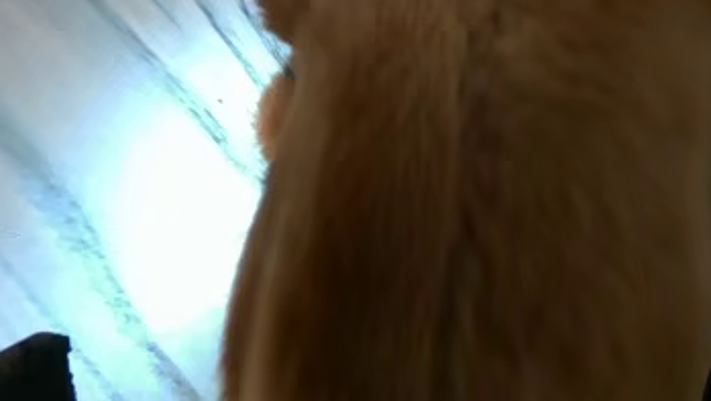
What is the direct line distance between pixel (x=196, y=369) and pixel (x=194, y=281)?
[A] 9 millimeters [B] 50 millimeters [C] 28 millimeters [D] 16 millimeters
C
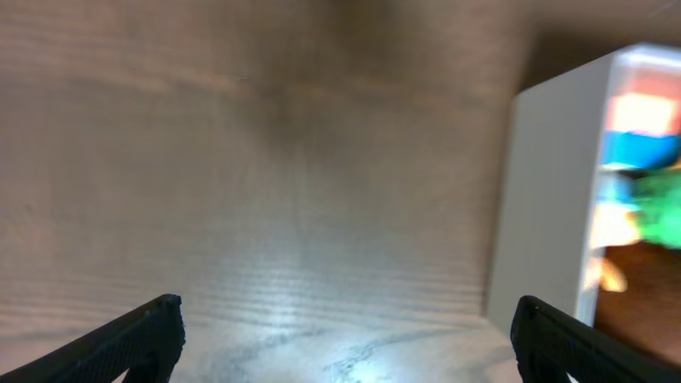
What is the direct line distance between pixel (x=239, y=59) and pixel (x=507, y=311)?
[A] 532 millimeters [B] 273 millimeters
B
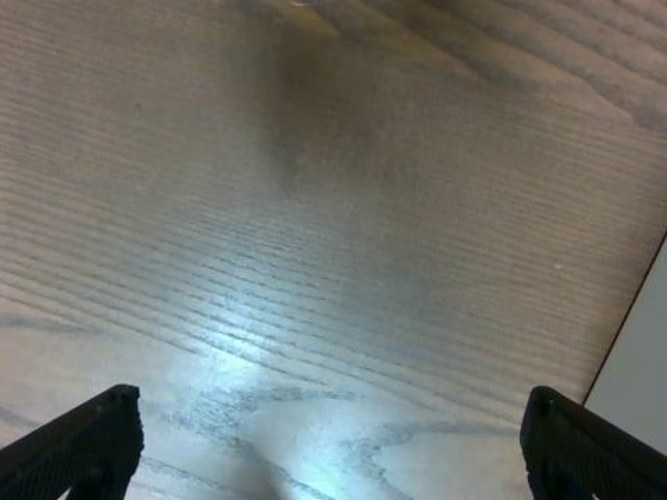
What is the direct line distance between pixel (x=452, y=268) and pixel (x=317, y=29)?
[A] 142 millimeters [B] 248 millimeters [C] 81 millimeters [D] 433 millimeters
A
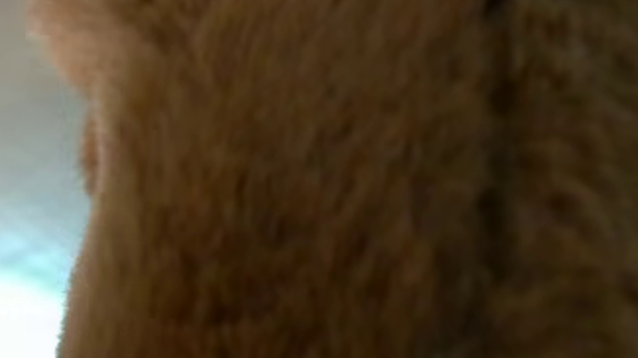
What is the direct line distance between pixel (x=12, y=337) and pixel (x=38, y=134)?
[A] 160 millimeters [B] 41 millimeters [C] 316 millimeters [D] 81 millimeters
D
